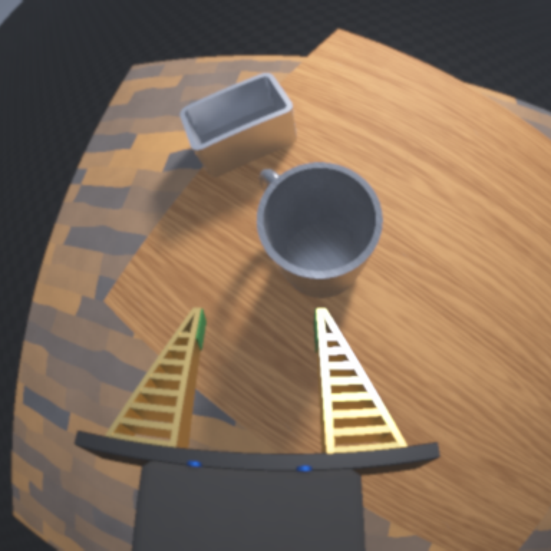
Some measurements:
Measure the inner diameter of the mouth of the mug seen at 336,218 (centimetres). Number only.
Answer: 6.7
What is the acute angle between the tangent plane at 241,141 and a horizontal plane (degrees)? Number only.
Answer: 90
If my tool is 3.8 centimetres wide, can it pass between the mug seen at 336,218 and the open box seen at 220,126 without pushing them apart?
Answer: Yes
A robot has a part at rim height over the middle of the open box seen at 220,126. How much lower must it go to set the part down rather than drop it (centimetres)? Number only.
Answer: 4.4
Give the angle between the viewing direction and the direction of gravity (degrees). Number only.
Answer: 16
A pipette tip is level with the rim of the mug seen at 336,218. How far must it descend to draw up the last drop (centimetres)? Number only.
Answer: 8.4
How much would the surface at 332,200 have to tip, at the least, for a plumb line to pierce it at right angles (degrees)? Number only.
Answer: 88
